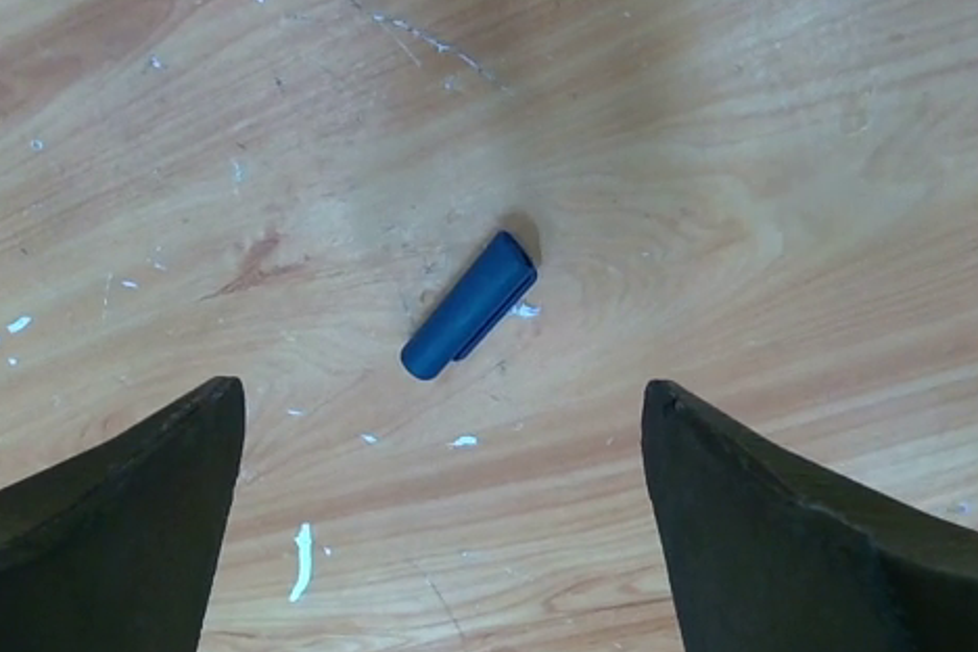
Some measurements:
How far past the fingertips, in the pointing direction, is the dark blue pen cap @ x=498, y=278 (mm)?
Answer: 40 mm.
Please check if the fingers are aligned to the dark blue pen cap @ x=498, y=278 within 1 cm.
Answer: No.
